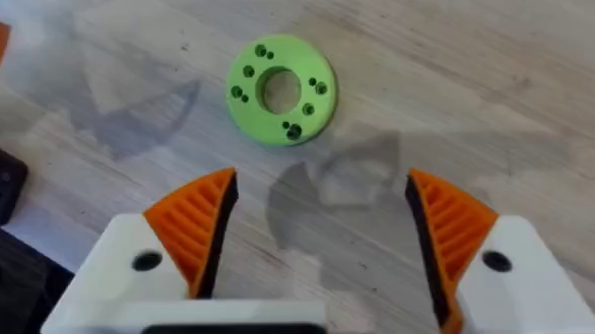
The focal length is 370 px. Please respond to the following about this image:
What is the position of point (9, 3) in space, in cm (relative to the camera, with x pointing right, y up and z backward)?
(-27.2, 15.5, -35.8)

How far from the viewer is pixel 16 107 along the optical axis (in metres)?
0.365

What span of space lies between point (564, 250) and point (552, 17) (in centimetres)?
17.8

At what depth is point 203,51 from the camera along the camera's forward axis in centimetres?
32.3

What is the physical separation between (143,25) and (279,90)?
138 millimetres

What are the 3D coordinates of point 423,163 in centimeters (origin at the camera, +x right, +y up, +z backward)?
(10.2, 0.2, -29.5)

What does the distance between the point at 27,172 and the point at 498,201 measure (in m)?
0.425

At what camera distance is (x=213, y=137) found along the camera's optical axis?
0.328m

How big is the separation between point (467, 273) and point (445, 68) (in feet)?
0.705

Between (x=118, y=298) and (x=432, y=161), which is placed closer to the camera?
(x=118, y=298)

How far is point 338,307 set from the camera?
1.056 ft

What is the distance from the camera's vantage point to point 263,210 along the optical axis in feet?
1.069

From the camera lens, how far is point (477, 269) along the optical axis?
113 millimetres

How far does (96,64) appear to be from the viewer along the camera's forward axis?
34.4 cm

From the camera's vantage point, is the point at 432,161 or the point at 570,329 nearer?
the point at 570,329

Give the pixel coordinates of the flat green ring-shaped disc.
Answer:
[281,89]

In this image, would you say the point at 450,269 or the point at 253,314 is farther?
the point at 450,269

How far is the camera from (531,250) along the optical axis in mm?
119
